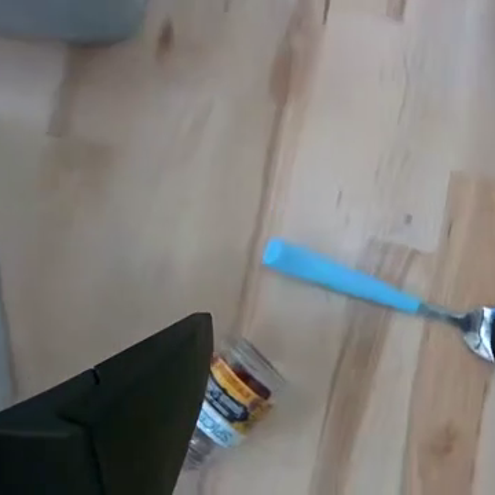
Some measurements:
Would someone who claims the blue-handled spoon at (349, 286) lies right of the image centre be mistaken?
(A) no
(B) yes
A

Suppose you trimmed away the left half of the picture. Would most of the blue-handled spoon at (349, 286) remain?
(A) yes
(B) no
A

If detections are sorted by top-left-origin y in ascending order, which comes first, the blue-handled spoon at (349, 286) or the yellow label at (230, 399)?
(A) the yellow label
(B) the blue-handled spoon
B

